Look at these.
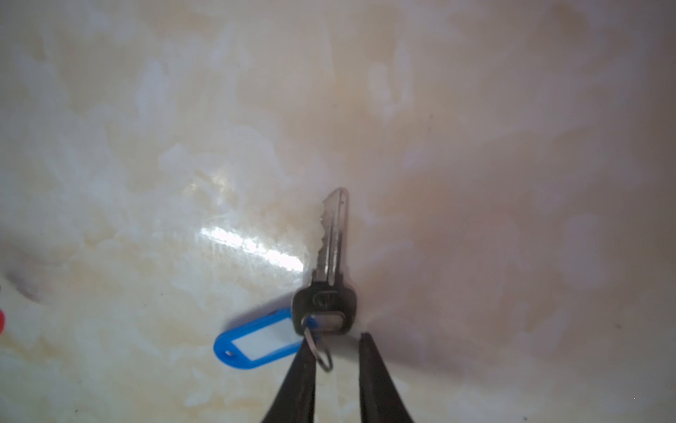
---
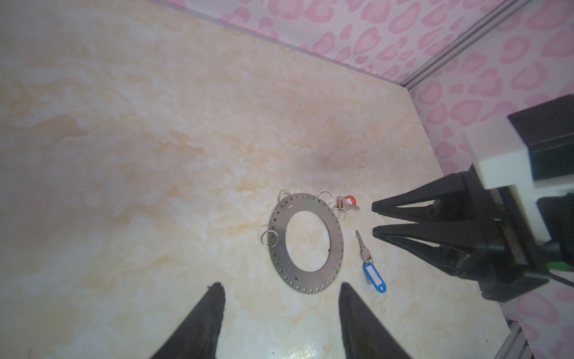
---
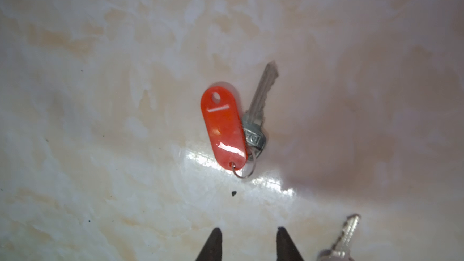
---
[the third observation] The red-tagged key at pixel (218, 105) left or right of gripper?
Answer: left
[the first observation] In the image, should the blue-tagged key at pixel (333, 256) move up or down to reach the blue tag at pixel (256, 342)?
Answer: down
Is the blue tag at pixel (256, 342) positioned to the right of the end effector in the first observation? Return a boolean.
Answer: false
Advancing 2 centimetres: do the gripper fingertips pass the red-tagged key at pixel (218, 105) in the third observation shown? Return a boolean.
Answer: false
